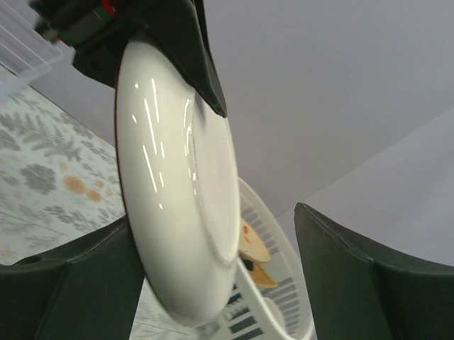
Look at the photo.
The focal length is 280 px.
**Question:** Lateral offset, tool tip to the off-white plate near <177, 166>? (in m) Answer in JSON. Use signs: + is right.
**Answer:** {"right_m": -0.022}

